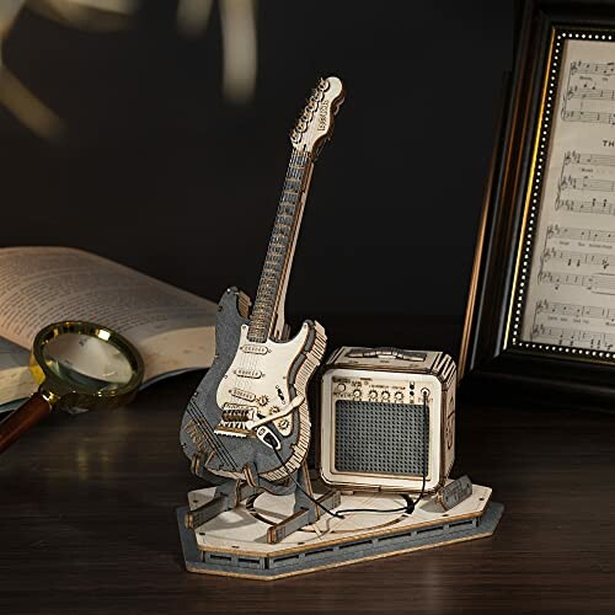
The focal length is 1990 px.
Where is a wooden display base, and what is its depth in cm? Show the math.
Position in the image: (325, 534)
Endpoints: (182, 544), (499, 517)
Size in pixels = sqrt((499 - 182)^2 + (544 - 517)^2) = 318 px
Physical size: about 15.1 cm
Distance = focal length * physical size / size in pixels = 1990 * 15.1 / 318 = 94.5 cm
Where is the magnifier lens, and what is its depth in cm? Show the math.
Position in the image: (87, 362)
Endpoints: (43, 347), (132, 376)
Size in pixels = sqrt((132 - 43)^2 + (376 - 347)^2) = 94 px
Physical size: about 5.2 cm
Distance = focal length * physical size / size in pixels = 1990 * 5.2 / 94 = 110.1 cm
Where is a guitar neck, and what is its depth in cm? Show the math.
Position in the image: (279, 252)
Endpoints: (260, 341), (304, 151)
Size in pixels = sqrt((304 - 260)^2 + (341 - 151)^2) = 195 px
Physical size: about 9.4 cm
Distance = focal length * physical size / size in pixels = 1990 * 9.4 / 195 = 95.9 cm
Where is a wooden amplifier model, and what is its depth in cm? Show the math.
Position in the image: (388, 420)
Endpoints: (374, 488), (400, 351)
Size in pixels = sqrt((400 - 374)^2 + (488 - 351)^2) = 139 px
Physical size: about 6.9 cm
Distance = focal length * physical size / size in pixels = 1990 * 6.9 / 139 = 98.8 cm
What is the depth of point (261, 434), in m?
0.948
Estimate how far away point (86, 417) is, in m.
1.142
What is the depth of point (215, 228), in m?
1.409
